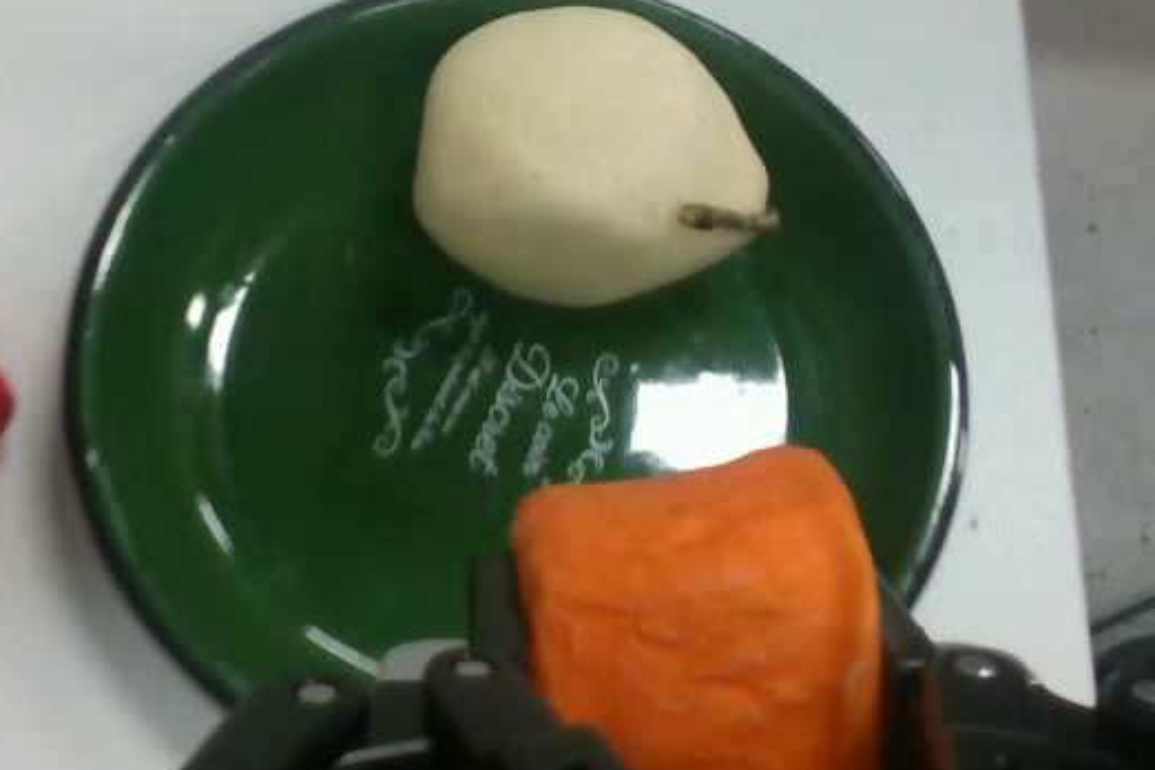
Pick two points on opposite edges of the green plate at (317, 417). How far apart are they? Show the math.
Actual size ≈ 21.9 cm
Edges: (66, 379), (933, 249)
Size in pixels = √((933 − 66)² + (379 − 249)²) = 877 px
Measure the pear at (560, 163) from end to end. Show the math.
Actual size ≈ 7.9 cm
Edges: (429, 229), (717, 85)
Size in pixels = √((717 − 429)² + (229 − 85)²) = 322 px
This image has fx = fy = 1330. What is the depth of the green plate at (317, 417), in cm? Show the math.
Depth = focal length × actual size / size in pixels = 1330 × 21.9 / 877 = 33.2 cm
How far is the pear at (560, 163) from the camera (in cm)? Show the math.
Depth = focal length × actual size / size in pixels = 1330 × 7.9 / 322 = 32.6 cm
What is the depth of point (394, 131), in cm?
37.3
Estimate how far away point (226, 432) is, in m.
0.350
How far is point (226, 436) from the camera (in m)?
0.350
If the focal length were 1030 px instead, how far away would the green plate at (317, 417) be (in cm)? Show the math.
Depth = focal length × actual size / size in pixels = 1030 × 21.9 / 877 = 25.7 cm
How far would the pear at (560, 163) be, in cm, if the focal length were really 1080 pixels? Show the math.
Depth = focal length × actual size / size in pixels = 1080 × 7.9 / 322 = 26.5 cm
